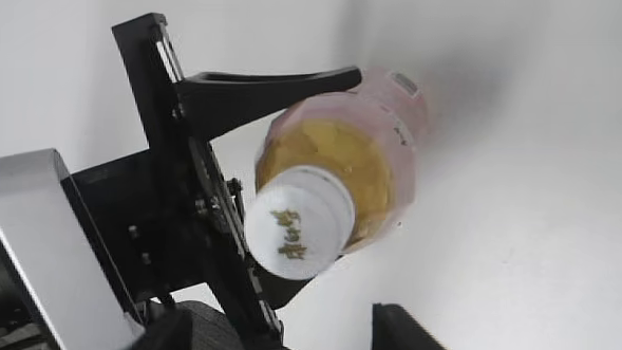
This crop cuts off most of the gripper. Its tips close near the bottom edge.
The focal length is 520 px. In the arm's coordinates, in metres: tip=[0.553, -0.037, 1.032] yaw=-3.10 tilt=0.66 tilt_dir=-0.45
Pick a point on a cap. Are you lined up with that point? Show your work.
Cap: pixel (298, 234)
Spot straight below the gripper: (499, 231)
Gap right in the image ~ -0.022 m
Gap up in the image ~ 0.019 m
Image right, in the arm's axes = (cos(yaw), sin(yaw)) = (cos(-3.10), sin(-3.10)) = (-0.999, -0.042)
Image up, in the arm's axes = (-sin(yaw), cos(yaw)) = (0.042, -0.999)
Move = gap right * image right + gap up * image up = -0.022 * (-0.999, -0.042) + 0.019 * (0.042, -0.999) = (0.023, -0.018) m
New position = tip + move = (0.553, -0.037) + (0.023, -0.018) = (0.576, -0.055) m
Distance to move = sqrt(0.023**2 + (-0.018)**2) = 0.029 m
Lined up (within 0.02 m)? 0.029 >= 0.02, so no
